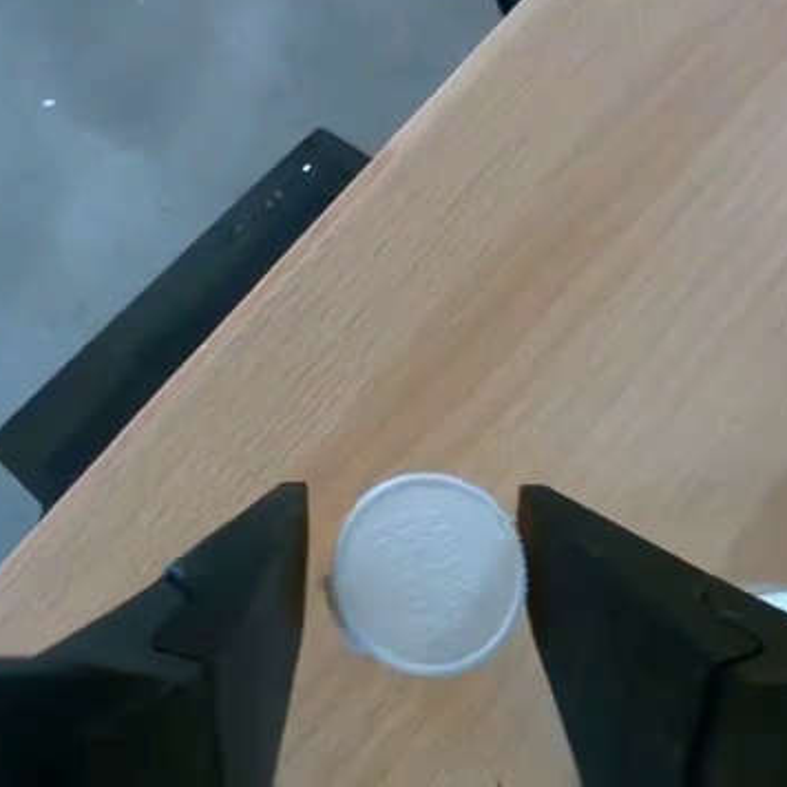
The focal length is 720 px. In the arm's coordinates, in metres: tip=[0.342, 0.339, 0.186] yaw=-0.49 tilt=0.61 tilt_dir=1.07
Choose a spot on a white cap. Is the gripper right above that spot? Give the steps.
White cap: at (427, 584)
Spot straight below the gripper: (426, 519)
Offset right in the picture ≈ -0.002 m
Offset up in the picture ≈ -0.010 m
Picture right, in the arm's axes = (cos(yaw), sin(yaw)) = (cos(-0.49), sin(-0.49)) = (0.882, -0.471)
Picture up, in the arm's axes = (-sin(yaw), cos(yaw)) = (0.471, 0.882)
Move = offset right × picture right + offset up × picture up = -0.002 × (0.882, -0.471) + (-0.010) × (0.471, 0.882) = (-0.006, -0.008) m
Goal = tip + move = (0.342, 0.339) + (-0.006, -0.008) = (0.336, 0.331) m
Length of the move = √((-0.006)² + (-0.008)²) = 0.010 m
Lined up (within 0.02 m)? 0.010 < 0.02, so yes
